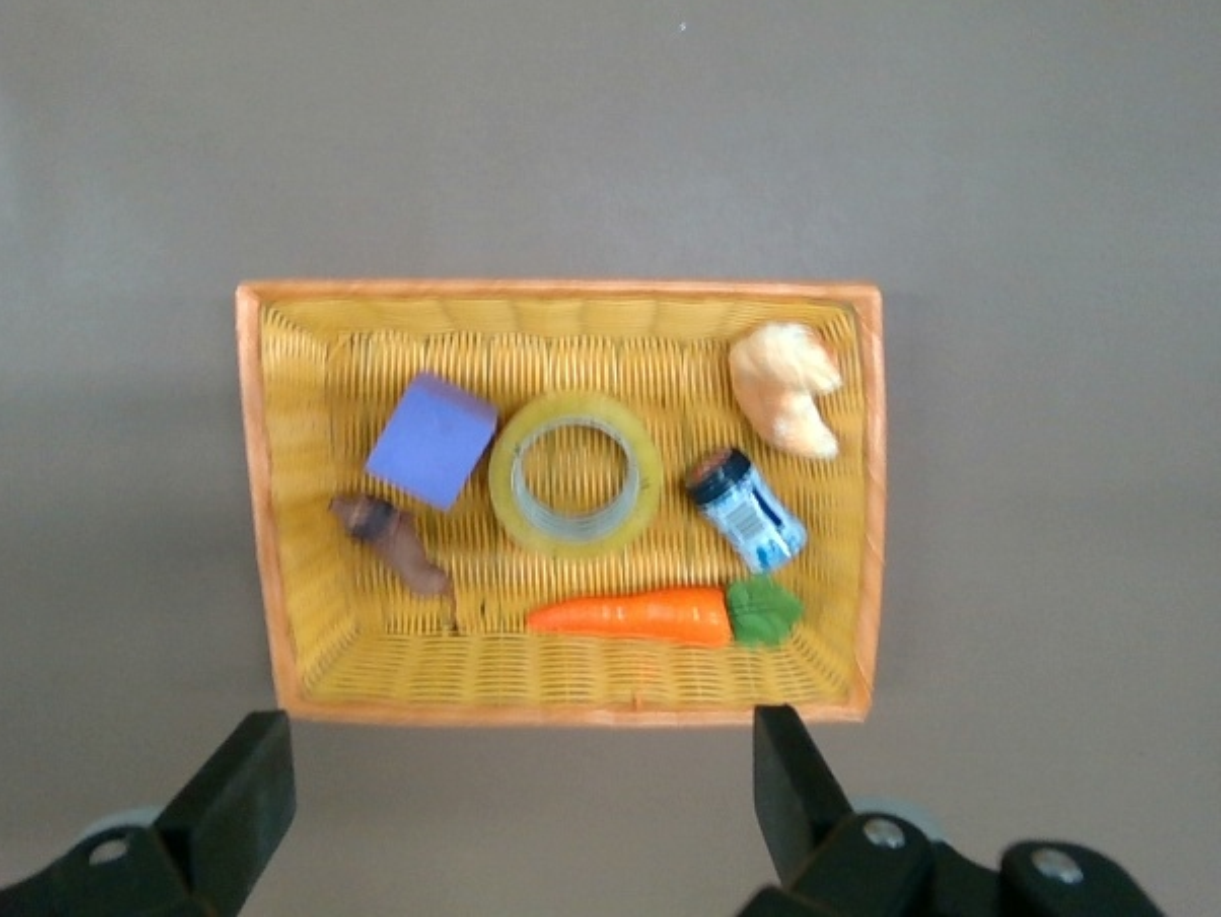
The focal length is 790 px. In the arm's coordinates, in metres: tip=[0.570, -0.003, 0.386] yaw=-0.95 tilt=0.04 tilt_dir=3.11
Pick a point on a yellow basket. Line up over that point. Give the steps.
Yellow basket: at (331, 349)
Going straight down, the gripper lands at: (570, 435)
Gap right in the image ≈ -0.160 m
Gap up in the image ≈ 0.062 m
Image right, in the arm's axes = (cos(yaw), sin(yaw)) = (cos(-0.95), sin(-0.95)) = (0.582, -0.813)
Image up, in the arm's axes = (-sin(yaw), cos(yaw)) = (0.813, 0.582)
Move = gap right * image right + gap up * image up = -0.160 * (0.582, -0.813) + 0.062 * (0.813, 0.582) = (-0.043, 0.166) m
Goal = tip + move = (0.570, -0.003) + (-0.043, 0.166) = (0.527, 0.163) m
Distance to move = sqrt((-0.043)^2 + 0.166^2) = 0.171 m
Lined up before the move (within 0.02 m)? 0.171 >= 0.02, so no
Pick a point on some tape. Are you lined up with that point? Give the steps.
Tape: at (605, 530)
Going straight down, the gripper lands at: (570, 435)
Gap right in the image ≈ 0.022 m
Gap up in the image ≈ -0.062 m
Image right, in the arm's axes = (cos(yaw), sin(yaw)) = (cos(-0.95), sin(-0.95)) = (0.582, -0.813)
Image up, in the arm's axes = (-sin(yaw), cos(yaw)) = (0.813, 0.582)
Move = gap right * image right + gap up * image up = 0.022 * (0.582, -0.813) + (-0.062) * (0.813, 0.582) = (-0.038, -0.054) m
Goal = tip + move = (0.570, -0.003) + (-0.038, -0.054) = (0.532, -0.057) m
Distance to move = sqrt((-0.038)^2 + (-0.054)^2) = 0.066 m
Lined up (within 0.02 m)? 0.066 >= 0.02, so no
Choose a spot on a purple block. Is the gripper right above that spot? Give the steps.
Purple block: at (439, 431)
Going straight down, the gripper lands at: (570, 435)
Gap right in the image ≈ -0.080 m
Gap up in the image ≈ 0.013 m
Image right, in the arm's axes = (cos(yaw), sin(yaw)) = (cos(-0.95), sin(-0.95)) = (0.582, -0.813)
Image up, in the arm's axes = (-sin(yaw), cos(yaw)) = (0.813, 0.582)
Move = gap right * image right + gap up * image up = -0.080 * (0.582, -0.813) + 0.013 * (0.813, 0.582) = (-0.036, 0.073) m
Goal = tip + move = (0.570, -0.003) + (-0.036, 0.073) = (0.534, 0.070) m
Distance to move = sqrt((-0.036)^2 + 0.073^2) = 0.081 m
Lined up (within 0.02 m)? 0.081 >= 0.02, so no
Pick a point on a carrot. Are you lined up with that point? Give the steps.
Carrot: at (682, 613)
Going straight down, the gripper lands at: (570, 435)
Gap right in the image ≈ 0.075 m
Gap up in the image ≈ -0.120 m
Image right, in the arm's axes = (cos(yaw), sin(yaw)) = (cos(-0.95), sin(-0.95)) = (0.582, -0.813)
Image up, in the arm's axes = (-sin(yaw), cos(yaw)) = (0.813, 0.582)
Move = gap right * image right + gap up * image up = 0.075 * (0.582, -0.813) + (-0.120) * (0.813, 0.582) = (-0.054, -0.131) m
Goal = tip + move = (0.570, -0.003) + (-0.054, -0.131) = (0.516, -0.134) m
Distance to move = sqrt((-0.054)^2 + (-0.131)^2) = 0.142 m
Lined up (within 0.02 m)? 0.142 >= 0.02, so no
